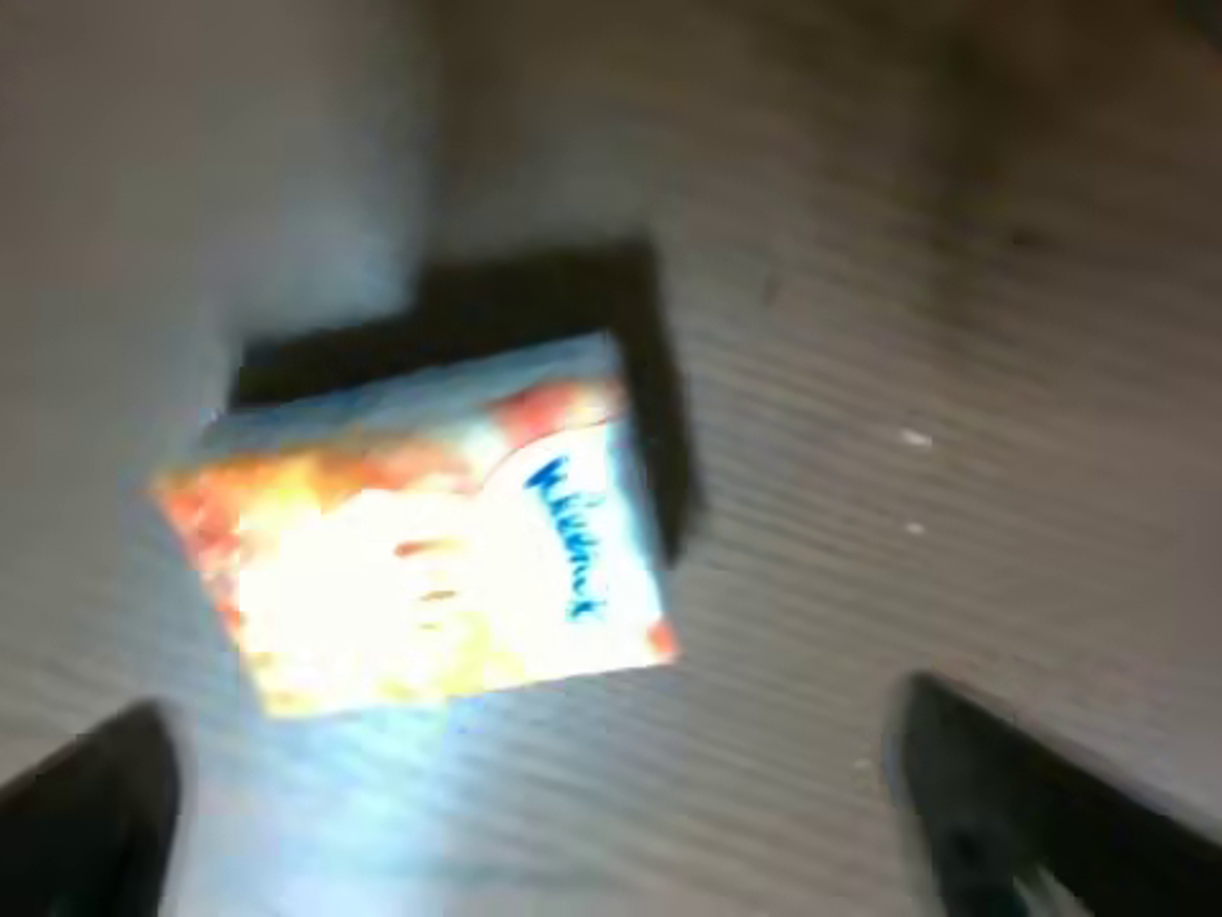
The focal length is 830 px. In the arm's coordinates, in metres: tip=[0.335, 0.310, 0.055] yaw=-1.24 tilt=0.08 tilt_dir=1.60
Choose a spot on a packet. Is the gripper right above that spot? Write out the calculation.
Packet: at (413, 520)
Where the gripper would land: (535, 583)
Gap right in the image ≈ -0.019 m
Gap up in the image ≈ 0.011 m
Image right, in the arm's axes = (cos(yaw), sin(yaw)) = (cos(-1.24), sin(-1.24)) = (0.325, -0.946)
Image up, in the arm's axes = (-sin(yaw), cos(yaw)) = (0.946, 0.325)
Move = gap right × image right + gap up × image up = -0.019 × (0.325, -0.946) + 0.011 × (0.946, 0.325) = (0.004, 0.022) m
Target = tip + move = (0.335, 0.310) + (0.004, 0.022) = (0.339, 0.332) m
Distance to move = √(0.004² + 0.022²) = 0.022 m
Lined up (within 0.02 m)? 0.022 ≥ 0.02, so no
